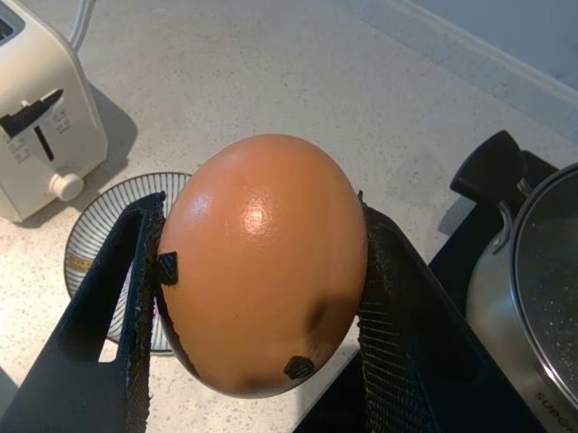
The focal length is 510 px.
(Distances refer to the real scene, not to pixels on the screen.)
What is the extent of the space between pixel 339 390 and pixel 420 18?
450 millimetres

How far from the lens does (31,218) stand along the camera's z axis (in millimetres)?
483

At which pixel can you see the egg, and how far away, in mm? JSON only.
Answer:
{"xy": [263, 264], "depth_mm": 95}

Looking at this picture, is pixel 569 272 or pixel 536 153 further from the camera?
pixel 536 153

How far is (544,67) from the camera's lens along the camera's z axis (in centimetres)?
60.6

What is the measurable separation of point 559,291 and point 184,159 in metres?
0.36

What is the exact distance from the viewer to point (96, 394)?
7.2 cm

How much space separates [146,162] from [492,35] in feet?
1.34

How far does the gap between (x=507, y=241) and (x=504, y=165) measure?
0.195 feet

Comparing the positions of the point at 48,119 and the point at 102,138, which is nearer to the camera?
the point at 48,119

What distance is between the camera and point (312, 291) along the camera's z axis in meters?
0.10

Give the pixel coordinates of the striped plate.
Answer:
(94, 230)

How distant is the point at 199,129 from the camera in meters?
0.57

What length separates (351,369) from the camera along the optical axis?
45.2cm

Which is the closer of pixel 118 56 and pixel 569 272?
pixel 569 272

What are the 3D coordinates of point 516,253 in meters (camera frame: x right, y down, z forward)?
(0.157, 0.027, 0.389)

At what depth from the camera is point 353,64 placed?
0.65m

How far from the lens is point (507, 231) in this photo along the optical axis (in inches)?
16.39

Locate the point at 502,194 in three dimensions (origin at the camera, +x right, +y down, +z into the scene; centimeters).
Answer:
(15.7, -1.6, 41.6)
